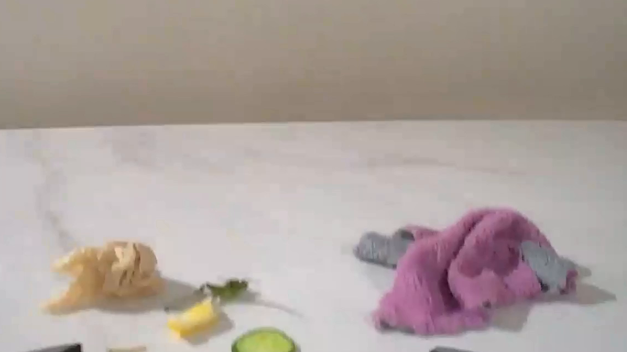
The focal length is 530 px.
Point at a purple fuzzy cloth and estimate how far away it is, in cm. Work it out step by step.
Pixel: (458, 273)
Edges: (455, 223), (483, 326)
Size in the image = sqrt((483 - 455)**2 + (326 - 223)**2) = 107 px
Real size ~ 6.1 cm
Distance from the camera = focal length * real size / size in the image = 530 * 6.1 / 107 = 30.2 cm
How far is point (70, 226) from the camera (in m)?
0.47
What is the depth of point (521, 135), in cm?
86.8
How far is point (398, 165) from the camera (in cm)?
66.9
